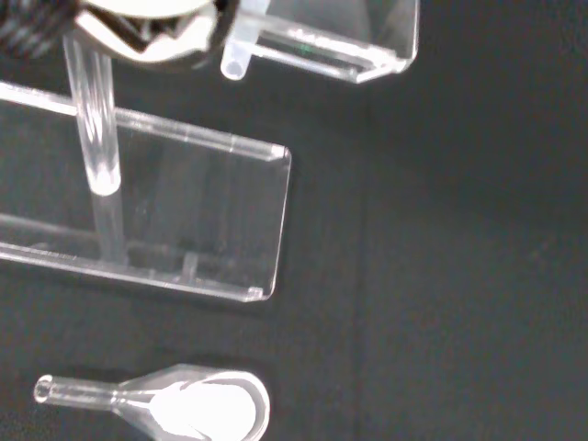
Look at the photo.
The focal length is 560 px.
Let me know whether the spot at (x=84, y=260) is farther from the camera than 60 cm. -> no
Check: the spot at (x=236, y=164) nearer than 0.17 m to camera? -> no
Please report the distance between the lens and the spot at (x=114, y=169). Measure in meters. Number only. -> 0.297
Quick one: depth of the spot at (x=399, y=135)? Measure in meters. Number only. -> 0.376
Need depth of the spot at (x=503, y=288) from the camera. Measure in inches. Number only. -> 13.7
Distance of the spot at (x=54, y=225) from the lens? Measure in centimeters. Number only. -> 29.3
